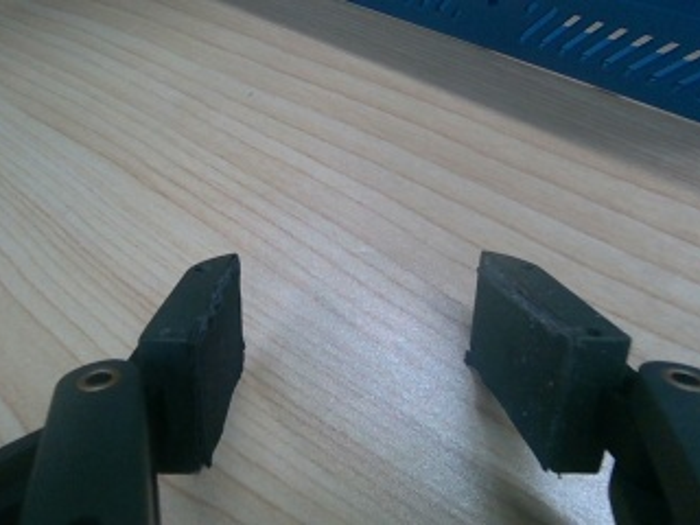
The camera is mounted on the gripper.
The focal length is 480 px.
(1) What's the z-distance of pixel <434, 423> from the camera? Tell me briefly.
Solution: The range from the camera to pixel <434, 423> is 10 centimeters.
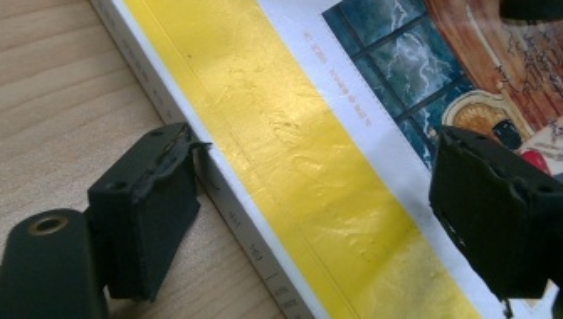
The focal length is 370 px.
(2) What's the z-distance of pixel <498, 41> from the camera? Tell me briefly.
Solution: The range from the camera to pixel <498, 41> is 14 centimeters.
